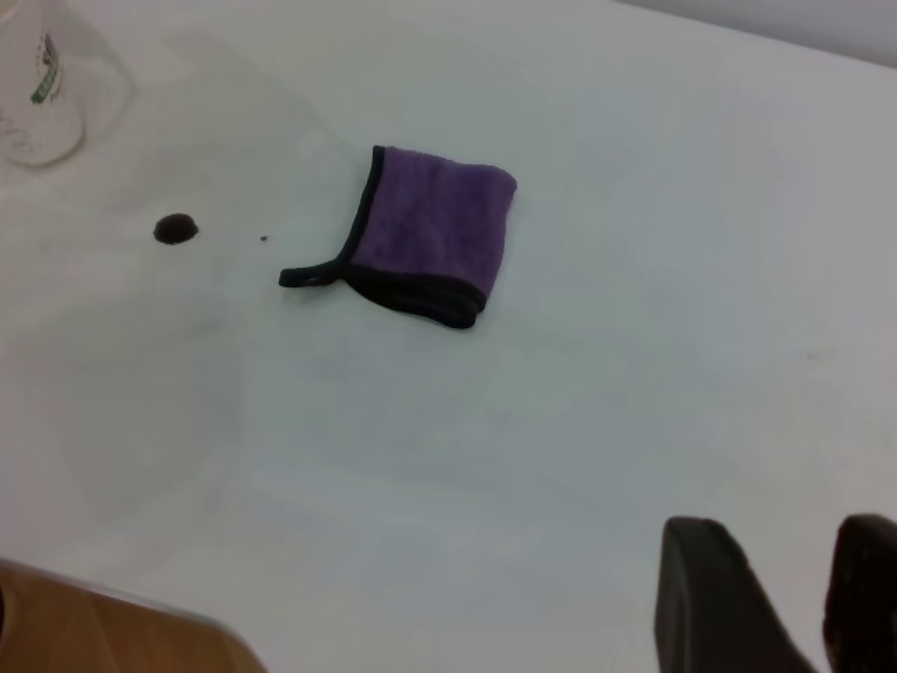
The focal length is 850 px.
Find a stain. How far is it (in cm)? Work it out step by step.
Pixel: (175, 229)
Edges: (154, 229), (198, 229)
Span in pixels = 198 - 154 = 44 px
Actual span ~ 2.8 cm
Depth = focal length * actual span / span in pixels = 850 * 2.8 / 44 = 54.1 cm
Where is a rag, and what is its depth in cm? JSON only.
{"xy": [428, 232], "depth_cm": 57.5}
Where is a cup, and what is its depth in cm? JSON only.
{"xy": [44, 86], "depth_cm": 53.8}
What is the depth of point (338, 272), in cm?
55.5
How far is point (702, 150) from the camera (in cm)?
65.3
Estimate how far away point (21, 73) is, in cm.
51.8
